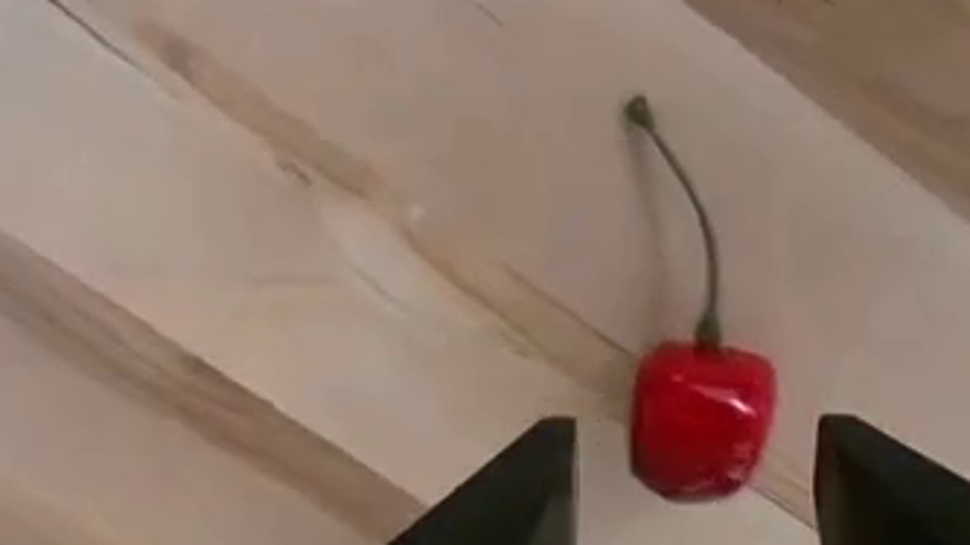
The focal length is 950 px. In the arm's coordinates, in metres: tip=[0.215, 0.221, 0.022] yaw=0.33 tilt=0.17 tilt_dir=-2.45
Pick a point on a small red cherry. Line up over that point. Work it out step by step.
Small red cherry: at (706, 380)
Going straight down, the gripper lands at: (722, 367)
Error right in the image ≈ -0.003 m
Error up in the image ≈ -0.001 m
Image right, in the arm's axes = (cos(yaw), sin(yaw)) = (cos(0.33), sin(0.33)) = (0.946, 0.324)
Image up, in the arm's axes = (-sin(yaw), cos(yaw)) = (-0.324, 0.946)
Move = error right * image right + error up * image up = -0.003 * (0.946, 0.324) + (-0.001) * (-0.324, 0.946) = (-0.003, -0.002) m
Target = tip + move = (0.215, 0.221) + (-0.003, -0.002) = (0.212, 0.219) m
Length of the move = sqrt((-0.003)^2 + (-0.002)^2) = 0.004 m
Lined up before the move (within 0.02 m)? 0.004 < 0.02, so yes
